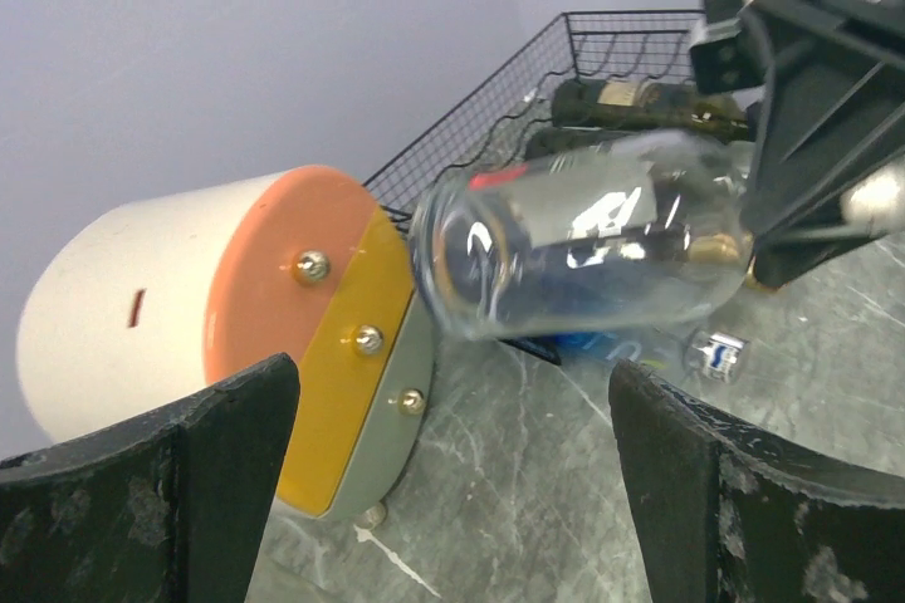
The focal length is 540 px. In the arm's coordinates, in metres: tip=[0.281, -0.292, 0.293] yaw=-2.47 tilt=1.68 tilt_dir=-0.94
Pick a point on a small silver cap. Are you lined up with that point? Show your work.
Small silver cap: at (717, 354)
Spot straight below the gripper: below the picture
Error right in the picture ≈ 0.117 m
Error up in the picture ≈ 0.149 m
Picture right, in the arm's axes = (cos(yaw), sin(yaw)) = (cos(-2.47), sin(-2.47)) = (-0.783, -0.622)
Picture up, in the arm's axes = (-sin(yaw), cos(yaw)) = (0.622, -0.783)
Move = error right * picture right + error up * picture up = 0.117 * (-0.783, -0.622) + 0.149 * (0.622, -0.783) = (0.001, -0.189) m
Goal = tip + move = (0.281, -0.292) + (0.001, -0.189) = (0.282, -0.481) m
Distance to move = sqrt(0.001^2 + (-0.189)^2) = 0.189 m
Lined up (within 0.02 m)? 0.189 >= 0.02, so no
